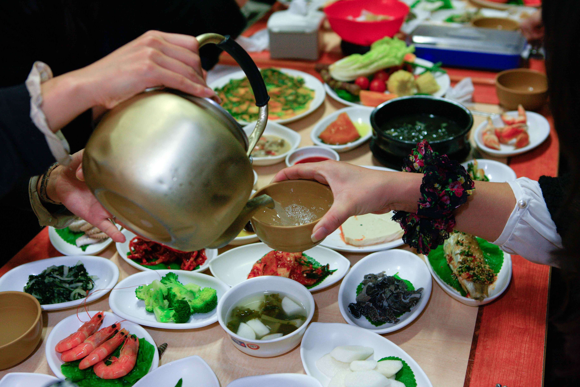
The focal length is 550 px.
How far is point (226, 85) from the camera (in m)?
1.31
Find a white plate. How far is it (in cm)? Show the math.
Location: (253, 252)
Endpoints: (209, 263), (350, 264)
Size in the image = √((350 - 209)² + (264 - 263)²) = 141 px
True size ≈ 21.8 cm
Distance = focal length · true size / size in the image = 550 · 21.8 / 141 = 85.0 cm
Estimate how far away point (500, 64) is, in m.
1.30
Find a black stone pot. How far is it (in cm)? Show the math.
Location: (413, 107)
Endpoints: (373, 133), (472, 122)
Size in the image = √((472 - 373)² + (133 - 122)²) = 100 px
True size ≈ 18.6 cm
Distance = focal length · true size / size in the image = 550 · 18.6 / 100 = 102.3 cm
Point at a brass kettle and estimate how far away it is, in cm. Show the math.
Location: (178, 162)
Endpoints: (119, 220), (263, 80)
Size in the image = √((263 - 119)² + (220 - 80)²) = 201 px
True size ≈ 19.8 cm
Distance = focal length · true size / size in the image = 550 · 19.8 / 201 = 54.2 cm
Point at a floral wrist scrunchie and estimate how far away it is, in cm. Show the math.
Location: (433, 198)
Endpoints: (424, 253), (441, 155)
Size in the image = √((441 - 424)² + (253 - 155)²) = 99 px
True size ≈ 13.4 cm
Distance = focal length · true size / size in the image = 550 · 13.4 / 99 = 74.4 cm
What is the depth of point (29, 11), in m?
0.98
